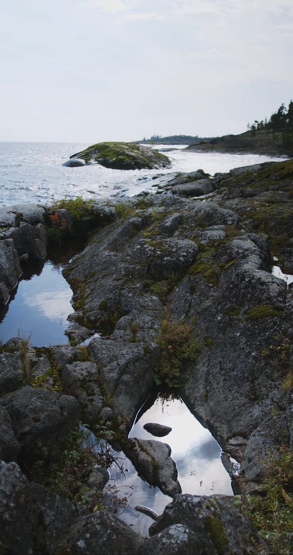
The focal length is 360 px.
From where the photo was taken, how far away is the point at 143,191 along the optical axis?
1703 inches

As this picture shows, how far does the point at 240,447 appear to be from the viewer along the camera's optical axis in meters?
9.00

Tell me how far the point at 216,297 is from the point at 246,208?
9744 millimetres

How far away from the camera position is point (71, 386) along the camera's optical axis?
1055cm

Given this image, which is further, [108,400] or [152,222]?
[152,222]

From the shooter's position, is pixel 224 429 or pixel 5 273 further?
pixel 5 273

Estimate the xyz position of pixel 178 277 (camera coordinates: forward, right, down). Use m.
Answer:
(15.59, 1.37, 0.01)

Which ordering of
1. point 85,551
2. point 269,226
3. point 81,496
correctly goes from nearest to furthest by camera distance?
point 85,551 < point 81,496 < point 269,226

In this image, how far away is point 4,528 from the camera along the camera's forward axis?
16.1ft

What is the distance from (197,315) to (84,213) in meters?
18.8

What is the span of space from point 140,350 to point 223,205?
14.4 m

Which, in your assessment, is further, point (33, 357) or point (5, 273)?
point (5, 273)

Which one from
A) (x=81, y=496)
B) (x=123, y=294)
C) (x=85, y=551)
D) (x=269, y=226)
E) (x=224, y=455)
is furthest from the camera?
(x=269, y=226)

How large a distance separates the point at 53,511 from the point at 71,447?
281 cm

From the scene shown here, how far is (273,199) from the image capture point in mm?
22016

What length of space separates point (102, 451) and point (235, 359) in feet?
15.1

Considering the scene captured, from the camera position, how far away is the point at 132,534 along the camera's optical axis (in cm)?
565

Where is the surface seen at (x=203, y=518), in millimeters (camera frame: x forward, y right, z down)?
(5617, 877, 3749)

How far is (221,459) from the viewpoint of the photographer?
8977mm

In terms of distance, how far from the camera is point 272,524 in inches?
251

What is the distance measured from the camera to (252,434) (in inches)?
346

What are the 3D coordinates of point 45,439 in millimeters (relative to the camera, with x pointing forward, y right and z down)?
(7973, -2225, 3580)

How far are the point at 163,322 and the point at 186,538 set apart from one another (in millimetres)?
8628
